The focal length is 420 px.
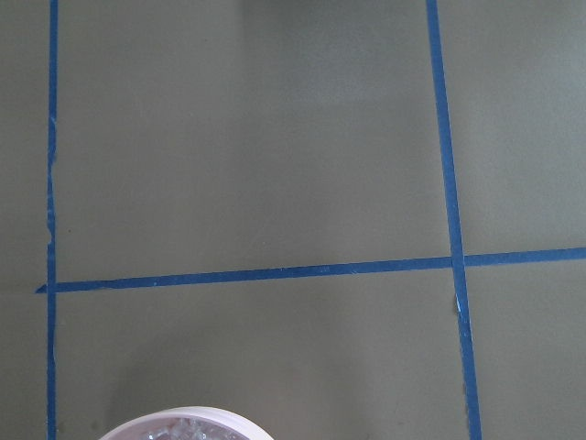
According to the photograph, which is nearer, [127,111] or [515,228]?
[515,228]

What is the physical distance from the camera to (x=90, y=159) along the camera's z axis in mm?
445

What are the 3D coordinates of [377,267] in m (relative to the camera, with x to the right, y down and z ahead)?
(0.077, 0.045, 0.393)

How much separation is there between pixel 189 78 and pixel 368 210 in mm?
228

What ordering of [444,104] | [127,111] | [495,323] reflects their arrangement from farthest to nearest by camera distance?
[127,111], [444,104], [495,323]

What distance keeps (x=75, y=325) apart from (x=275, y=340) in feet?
0.676

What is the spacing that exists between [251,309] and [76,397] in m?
0.199

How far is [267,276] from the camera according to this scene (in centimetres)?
40.6

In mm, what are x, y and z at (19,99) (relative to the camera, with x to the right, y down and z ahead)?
(-302, -131, 464)

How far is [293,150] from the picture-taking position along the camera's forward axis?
415 millimetres

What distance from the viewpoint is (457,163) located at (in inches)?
15.42

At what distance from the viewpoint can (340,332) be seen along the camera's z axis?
1.285 ft

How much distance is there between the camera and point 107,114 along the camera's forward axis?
0.447 m

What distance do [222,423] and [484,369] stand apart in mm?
229

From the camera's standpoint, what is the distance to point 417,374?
1.241 feet

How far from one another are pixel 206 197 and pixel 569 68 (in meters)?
0.361

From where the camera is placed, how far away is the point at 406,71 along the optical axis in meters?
0.407

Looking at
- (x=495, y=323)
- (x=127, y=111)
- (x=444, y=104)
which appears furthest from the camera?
(x=127, y=111)

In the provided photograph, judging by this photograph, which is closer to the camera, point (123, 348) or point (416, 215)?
point (416, 215)

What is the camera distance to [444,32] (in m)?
0.405

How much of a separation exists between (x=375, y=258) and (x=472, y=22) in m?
0.242

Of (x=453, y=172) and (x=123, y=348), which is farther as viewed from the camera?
(x=123, y=348)

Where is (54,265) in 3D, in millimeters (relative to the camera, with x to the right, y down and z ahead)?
(-249, 49, 439)
